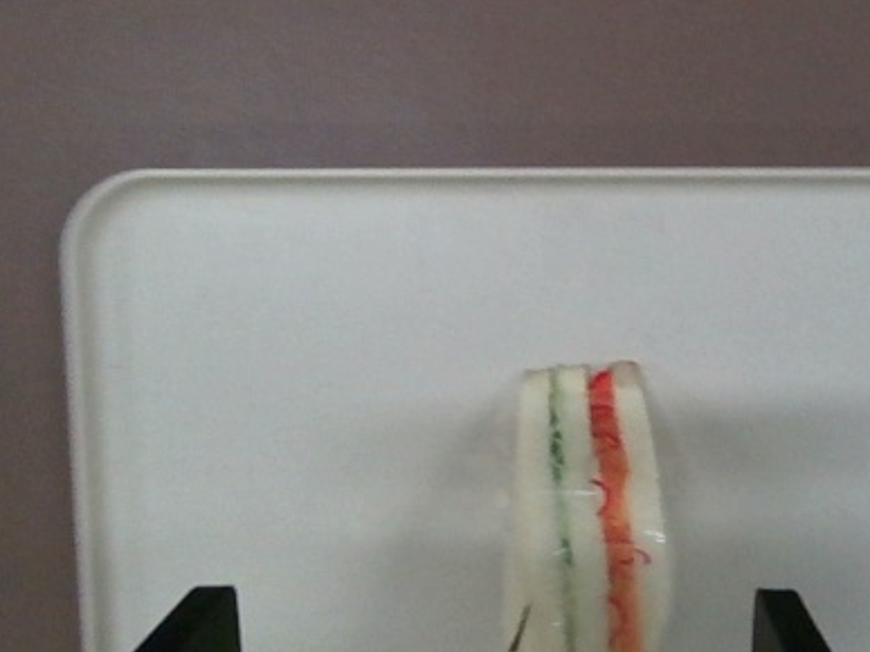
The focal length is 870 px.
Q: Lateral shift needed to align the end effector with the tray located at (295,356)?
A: left 9.5 cm
